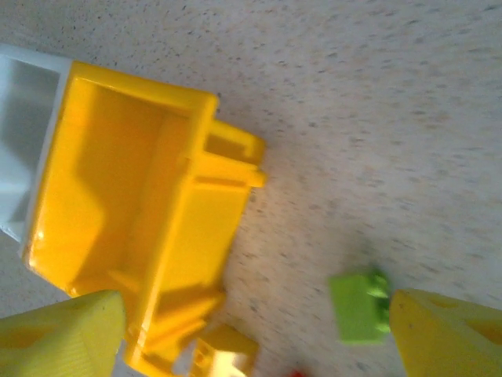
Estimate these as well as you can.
### Determine whether the gripper lies to the right or left of the green brick near <360, 307> in image coordinates.
Left

### Pick the green brick near <360, 307> as your reference: is the yellow bin near <142, 86> to the left or to the right in the frame?
Left

### To head to the yellow bin near <142, 86>, should the green brick near <360, 307> move down or up in the image?
Up

### Suppose the gripper extends 20 cm forward. Do the fingertips end up short of the point level with the yellow bin near <142, 86>?
No

### Does a forward move of 8.2 cm take the gripper's fingertips past the green brick near <360, 307>?
Yes

